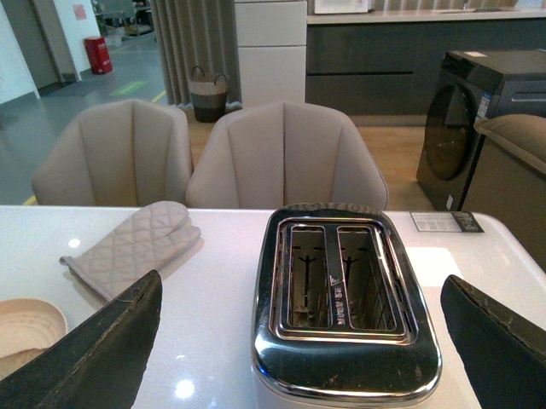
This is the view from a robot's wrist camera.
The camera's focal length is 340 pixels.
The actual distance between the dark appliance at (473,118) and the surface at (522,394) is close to 194.2 cm.
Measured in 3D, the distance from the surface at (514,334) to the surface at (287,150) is 83.7 cm.
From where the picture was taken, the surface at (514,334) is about 7.4 cm away.
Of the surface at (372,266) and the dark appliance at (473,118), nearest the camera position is the surface at (372,266).
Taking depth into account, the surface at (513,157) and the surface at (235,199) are 122.7 cm apart.
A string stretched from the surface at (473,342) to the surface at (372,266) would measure 30.1 cm.
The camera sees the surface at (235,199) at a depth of 89.9 cm.
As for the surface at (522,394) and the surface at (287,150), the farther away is the surface at (287,150).
